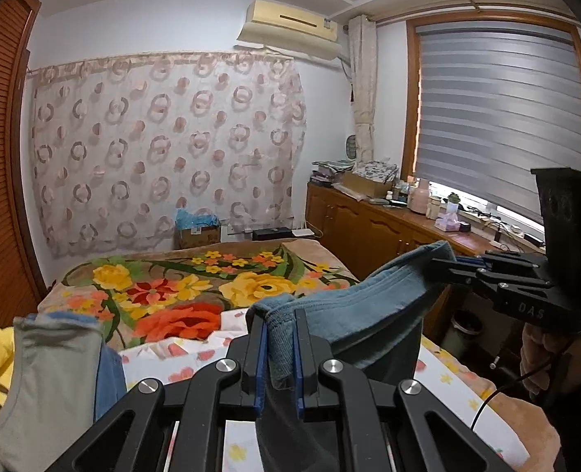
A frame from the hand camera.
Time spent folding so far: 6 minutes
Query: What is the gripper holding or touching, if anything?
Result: A piece of blue-grey fabric
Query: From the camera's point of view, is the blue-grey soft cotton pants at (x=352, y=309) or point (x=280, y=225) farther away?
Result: point (x=280, y=225)
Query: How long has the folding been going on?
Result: The folding has been going on for 6 minutes.
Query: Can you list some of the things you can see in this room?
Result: I can see a bed with floral bedding, a patterned curtain, an air conditioner, a wooden cabinet, a window with a striped blind, and some blue-grey fabric.
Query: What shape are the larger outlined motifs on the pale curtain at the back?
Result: They are ring-shaped, like small round wreaths.
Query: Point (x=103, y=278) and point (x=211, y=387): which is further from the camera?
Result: point (x=103, y=278)
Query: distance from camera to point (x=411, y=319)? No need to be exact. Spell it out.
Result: one hundred fifty-nine millimetres
